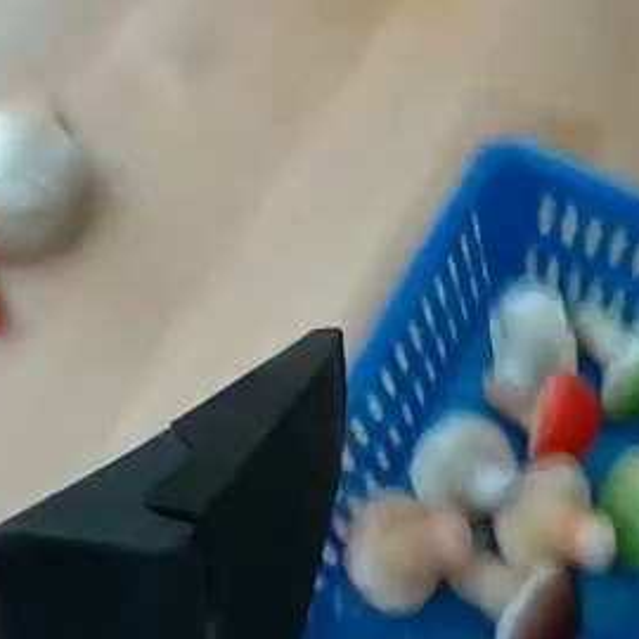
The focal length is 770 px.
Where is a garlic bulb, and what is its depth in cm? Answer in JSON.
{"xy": [1, 173], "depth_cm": 22.7}
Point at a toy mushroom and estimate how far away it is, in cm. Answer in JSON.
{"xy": [410, 540], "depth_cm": 19.0}
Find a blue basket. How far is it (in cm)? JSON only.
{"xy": [547, 223], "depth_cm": 21.3}
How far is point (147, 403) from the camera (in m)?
0.23
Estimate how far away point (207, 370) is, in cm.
23.7
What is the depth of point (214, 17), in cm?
30.0
